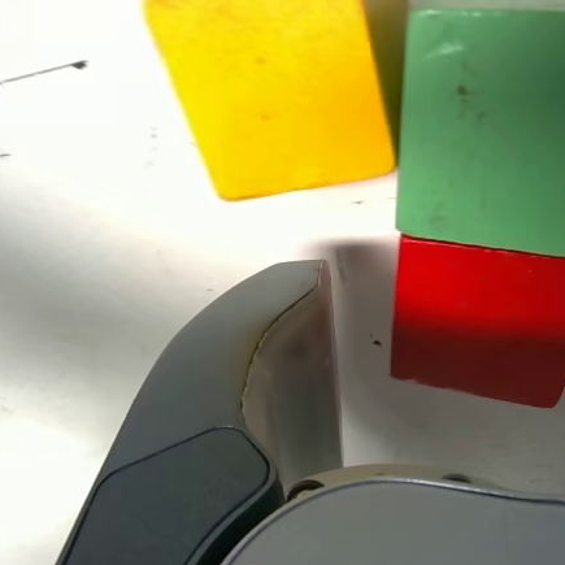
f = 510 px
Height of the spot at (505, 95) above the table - 4 centimetres
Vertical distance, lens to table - 13 centimetres
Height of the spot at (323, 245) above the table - 0 centimetres
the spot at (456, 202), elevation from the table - 4 centimetres
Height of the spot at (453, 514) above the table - 10 centimetres
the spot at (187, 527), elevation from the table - 10 centimetres
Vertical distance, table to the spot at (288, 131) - 4 centimetres
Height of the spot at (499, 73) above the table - 4 centimetres
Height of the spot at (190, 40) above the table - 4 centimetres
